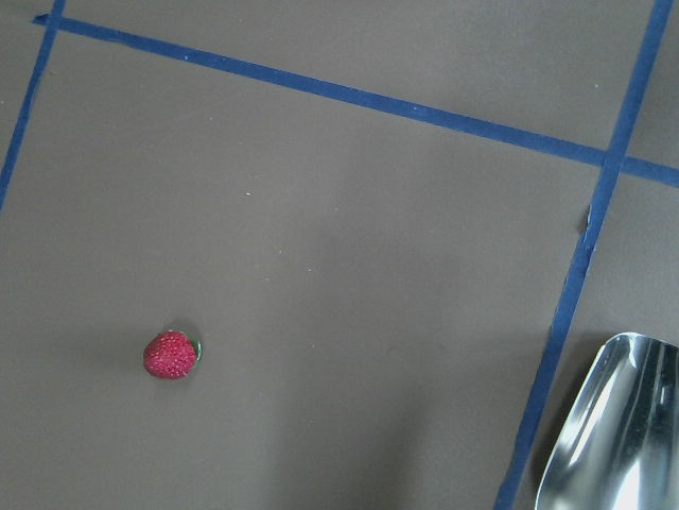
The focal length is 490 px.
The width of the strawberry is 1.2 inches.
